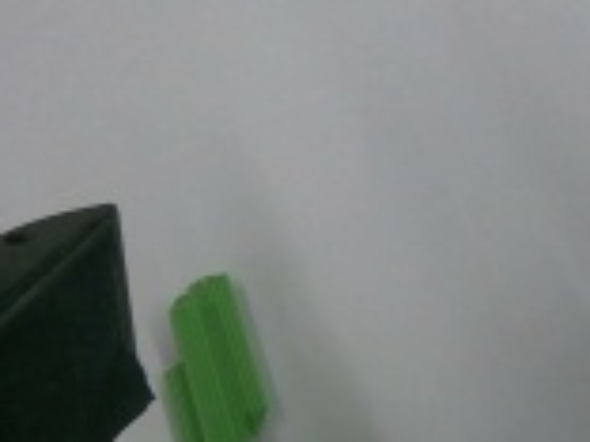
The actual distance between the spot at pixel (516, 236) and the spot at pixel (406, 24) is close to five centimetres.
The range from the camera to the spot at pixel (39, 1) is seventeen centimetres.
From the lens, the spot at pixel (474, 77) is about fifteen centimetres away.
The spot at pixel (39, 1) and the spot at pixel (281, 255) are seven centimetres apart.
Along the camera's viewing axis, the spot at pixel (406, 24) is sixteen centimetres out.
